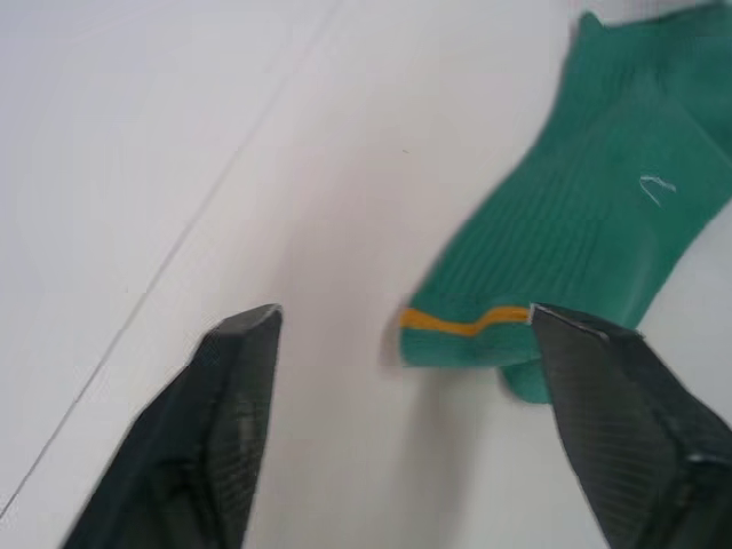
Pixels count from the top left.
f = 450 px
The range from the camera to the spot at (236, 359) is 70 mm.
The range from the camera to the spot at (594, 192) is 162 mm.
The range from the camera to the spot at (94, 386) is 182 mm.
The range from the camera to the spot at (639, 530) is 64 mm.
The range from the camera to the spot at (141, 261) is 204 mm.
The range from the camera to the spot at (313, 263) is 190 mm.
The depth of the spot at (235, 223) is 207 mm.
